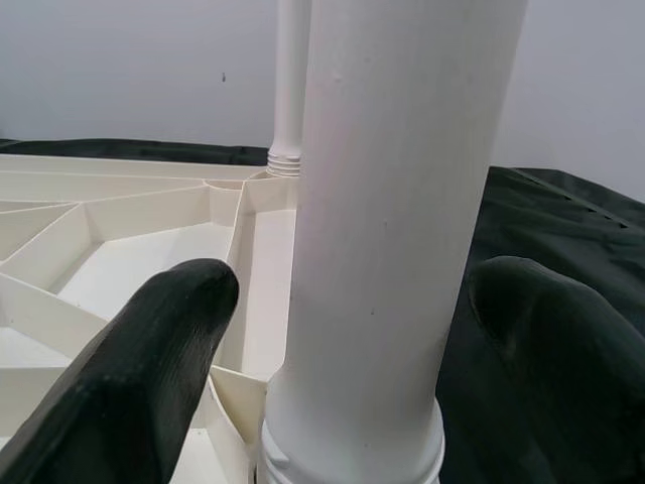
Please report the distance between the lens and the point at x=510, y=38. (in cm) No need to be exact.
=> 6 cm, roughly.
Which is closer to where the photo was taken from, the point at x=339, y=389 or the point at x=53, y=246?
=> The point at x=339, y=389 is closer to the camera.
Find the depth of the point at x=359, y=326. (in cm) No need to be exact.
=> The depth is 7 cm.
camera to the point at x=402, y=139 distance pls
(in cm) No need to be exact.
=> 6 cm.
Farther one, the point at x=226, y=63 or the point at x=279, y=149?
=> The point at x=226, y=63, it's more distant.
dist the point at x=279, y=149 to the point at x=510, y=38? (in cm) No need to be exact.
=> Just about 35 cm.
